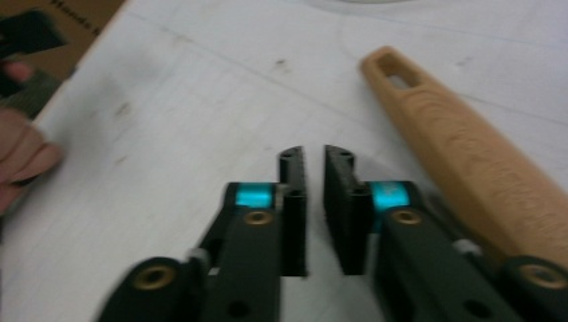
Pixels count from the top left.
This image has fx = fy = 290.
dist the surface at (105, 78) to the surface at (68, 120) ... 6.0 centimeters
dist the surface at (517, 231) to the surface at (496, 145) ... 2.9 centimeters
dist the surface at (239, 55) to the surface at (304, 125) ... 8.2 centimeters
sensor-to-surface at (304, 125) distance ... 13.4 centimeters
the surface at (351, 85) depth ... 12.9 centimeters
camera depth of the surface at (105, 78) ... 30.0 centimeters
